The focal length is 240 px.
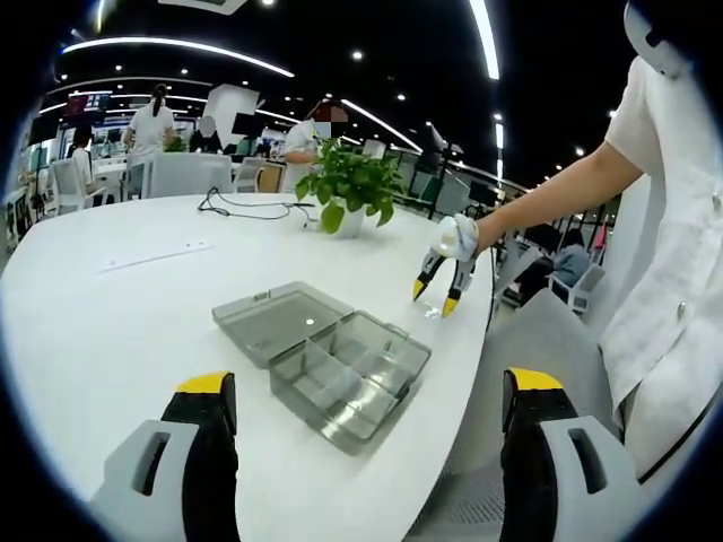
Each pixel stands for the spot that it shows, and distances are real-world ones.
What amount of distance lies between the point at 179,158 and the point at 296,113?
5.029m

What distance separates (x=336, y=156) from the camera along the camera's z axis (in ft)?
2.249

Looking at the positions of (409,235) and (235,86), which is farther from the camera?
(235,86)

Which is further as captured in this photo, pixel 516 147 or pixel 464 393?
pixel 516 147

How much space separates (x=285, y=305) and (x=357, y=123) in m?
5.806

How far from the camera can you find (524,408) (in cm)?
6.5

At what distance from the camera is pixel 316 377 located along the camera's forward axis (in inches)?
9.83

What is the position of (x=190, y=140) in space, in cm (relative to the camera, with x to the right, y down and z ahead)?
(-276.3, -202.6, 254.7)

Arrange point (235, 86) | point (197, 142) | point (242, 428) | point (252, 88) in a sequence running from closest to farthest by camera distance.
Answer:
point (242, 428) < point (197, 142) < point (235, 86) < point (252, 88)

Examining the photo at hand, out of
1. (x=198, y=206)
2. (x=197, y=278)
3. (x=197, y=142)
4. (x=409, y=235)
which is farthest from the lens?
(x=197, y=142)

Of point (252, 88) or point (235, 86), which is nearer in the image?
point (235, 86)

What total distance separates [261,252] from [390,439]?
459 millimetres

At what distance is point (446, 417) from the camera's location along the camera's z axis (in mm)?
233

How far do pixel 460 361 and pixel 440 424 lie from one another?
0.451ft

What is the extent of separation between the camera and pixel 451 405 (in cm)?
25.1

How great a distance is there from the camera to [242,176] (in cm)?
236.3

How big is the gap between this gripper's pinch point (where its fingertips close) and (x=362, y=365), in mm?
184

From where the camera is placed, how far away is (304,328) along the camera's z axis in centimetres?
28.6

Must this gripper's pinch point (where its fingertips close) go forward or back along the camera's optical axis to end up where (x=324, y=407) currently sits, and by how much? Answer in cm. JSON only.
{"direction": "forward", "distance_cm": 9.9}

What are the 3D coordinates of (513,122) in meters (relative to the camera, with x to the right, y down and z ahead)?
(2.643, -2.656, 3.073)

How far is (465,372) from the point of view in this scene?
1.045 feet

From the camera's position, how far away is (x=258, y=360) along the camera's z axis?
20.8 centimetres

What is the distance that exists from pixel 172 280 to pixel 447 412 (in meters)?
0.461

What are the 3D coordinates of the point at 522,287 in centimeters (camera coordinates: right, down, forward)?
(187.9, 21.2, 243.0)

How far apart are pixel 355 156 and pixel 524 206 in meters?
0.516

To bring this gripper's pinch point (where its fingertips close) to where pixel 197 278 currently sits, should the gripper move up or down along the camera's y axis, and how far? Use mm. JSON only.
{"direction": "up", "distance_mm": 44}

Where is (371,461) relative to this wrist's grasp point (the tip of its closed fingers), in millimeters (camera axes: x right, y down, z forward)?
(1, 119, 52)
